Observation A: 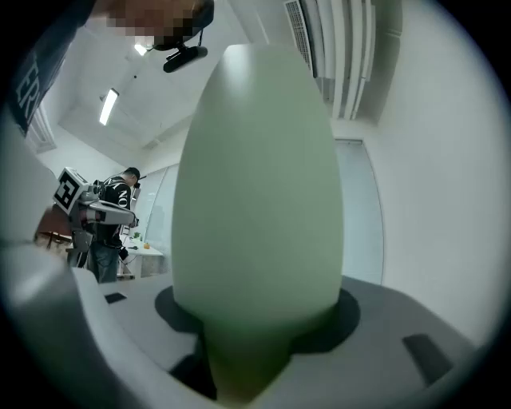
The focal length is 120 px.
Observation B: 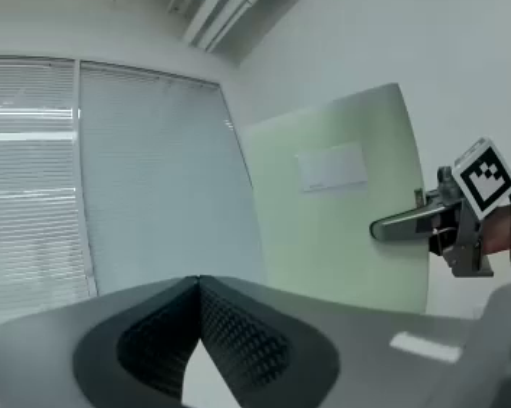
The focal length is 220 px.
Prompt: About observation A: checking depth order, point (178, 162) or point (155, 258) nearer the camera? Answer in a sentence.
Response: Between point (155, 258) and point (178, 162), the nearer to the camera turns out to be point (155, 258).

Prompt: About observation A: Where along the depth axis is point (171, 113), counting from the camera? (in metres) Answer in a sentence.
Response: Point (171, 113) lies at roughly 1.99 m from the camera.

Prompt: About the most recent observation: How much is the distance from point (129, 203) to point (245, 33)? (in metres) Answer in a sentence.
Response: A straight line from point (129, 203) to point (245, 33) would be 2.13 m long.

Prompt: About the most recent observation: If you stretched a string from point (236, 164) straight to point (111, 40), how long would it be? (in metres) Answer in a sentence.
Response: The estimated distance from point (111, 40) to point (236, 164) is 1.32 m.

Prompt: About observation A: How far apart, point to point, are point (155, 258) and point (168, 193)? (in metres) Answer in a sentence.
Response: Point (155, 258) and point (168, 193) are 1.06 m apart.

